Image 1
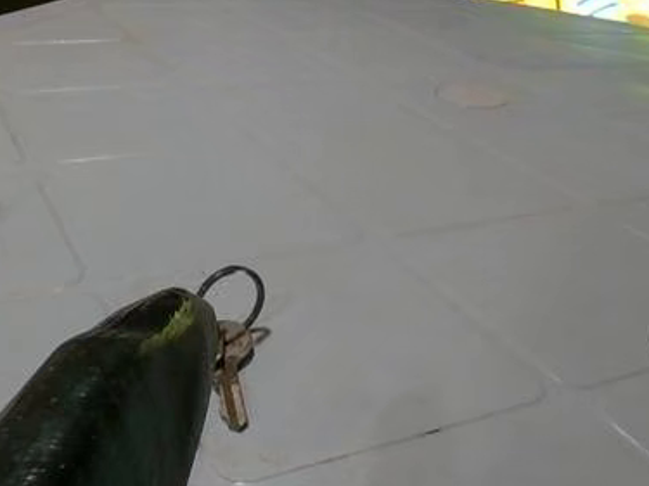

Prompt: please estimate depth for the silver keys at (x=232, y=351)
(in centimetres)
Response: roughly 24 centimeters

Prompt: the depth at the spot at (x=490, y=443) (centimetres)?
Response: roughly 21 centimeters

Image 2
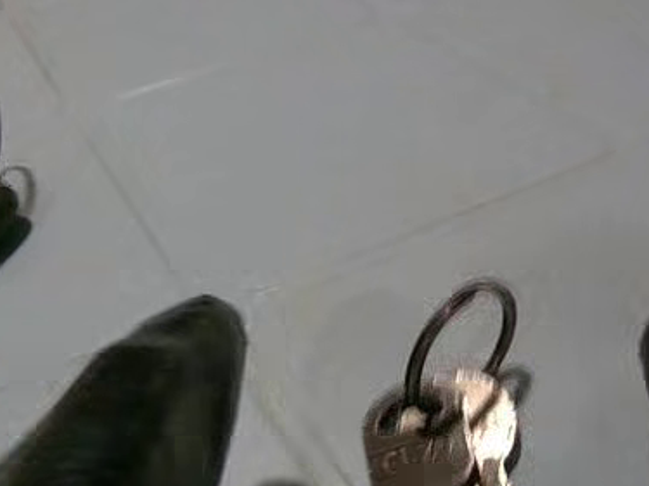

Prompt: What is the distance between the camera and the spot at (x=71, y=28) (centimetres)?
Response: roughly 31 centimeters

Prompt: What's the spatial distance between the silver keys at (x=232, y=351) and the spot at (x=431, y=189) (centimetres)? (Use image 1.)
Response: roughly 17 centimeters

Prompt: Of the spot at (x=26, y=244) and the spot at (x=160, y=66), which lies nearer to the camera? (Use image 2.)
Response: the spot at (x=26, y=244)

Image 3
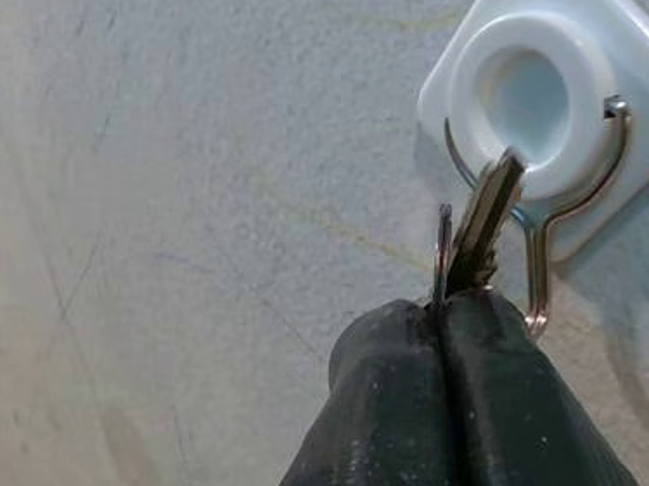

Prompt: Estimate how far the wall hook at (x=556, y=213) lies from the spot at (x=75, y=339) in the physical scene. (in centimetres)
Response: roughly 29 centimeters

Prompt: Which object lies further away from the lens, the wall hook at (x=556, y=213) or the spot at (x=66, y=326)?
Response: the spot at (x=66, y=326)

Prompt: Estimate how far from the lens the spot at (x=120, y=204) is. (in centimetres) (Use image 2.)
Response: roughly 20 centimeters

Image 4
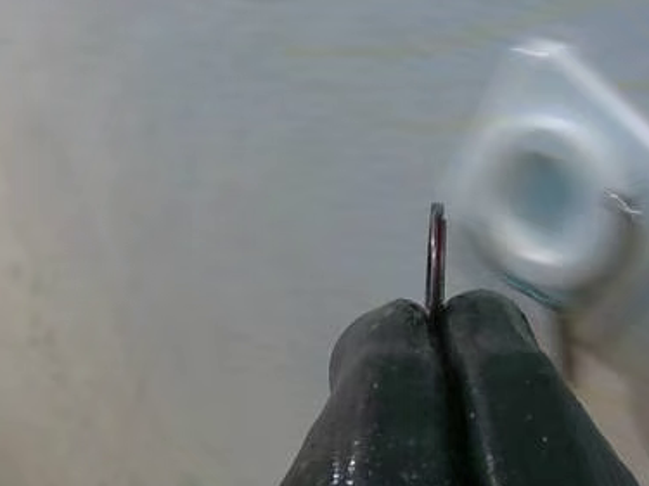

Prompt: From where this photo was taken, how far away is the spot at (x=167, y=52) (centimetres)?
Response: roughly 24 centimeters

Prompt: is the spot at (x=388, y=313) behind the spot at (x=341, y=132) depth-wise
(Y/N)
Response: N

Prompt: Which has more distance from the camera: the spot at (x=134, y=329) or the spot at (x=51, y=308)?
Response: the spot at (x=51, y=308)

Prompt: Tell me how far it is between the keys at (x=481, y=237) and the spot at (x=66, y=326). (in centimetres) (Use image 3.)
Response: roughly 28 centimeters

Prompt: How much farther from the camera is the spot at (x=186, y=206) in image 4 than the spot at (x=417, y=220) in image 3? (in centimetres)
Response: 11 centimeters

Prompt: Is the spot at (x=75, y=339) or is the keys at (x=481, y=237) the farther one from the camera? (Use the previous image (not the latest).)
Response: the spot at (x=75, y=339)

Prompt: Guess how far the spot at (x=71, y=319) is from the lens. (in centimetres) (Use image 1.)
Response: roughly 26 centimeters

